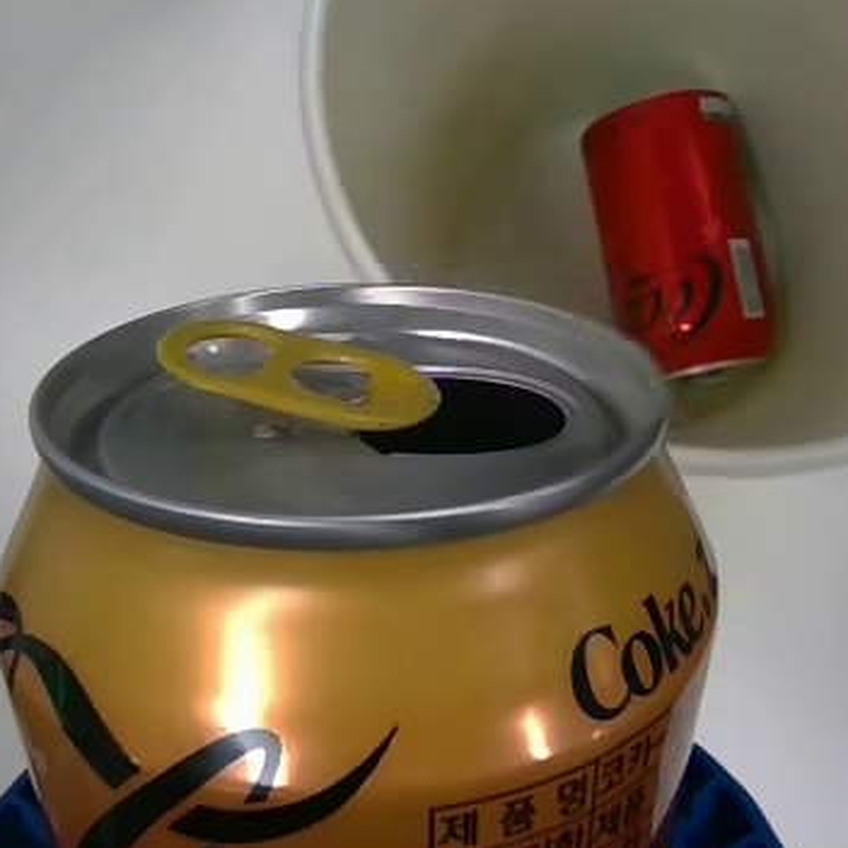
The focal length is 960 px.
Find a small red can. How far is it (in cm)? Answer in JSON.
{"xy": [682, 230], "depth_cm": 39.3}
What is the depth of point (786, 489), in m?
0.46
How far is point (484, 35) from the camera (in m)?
0.35
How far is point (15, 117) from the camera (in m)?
0.51
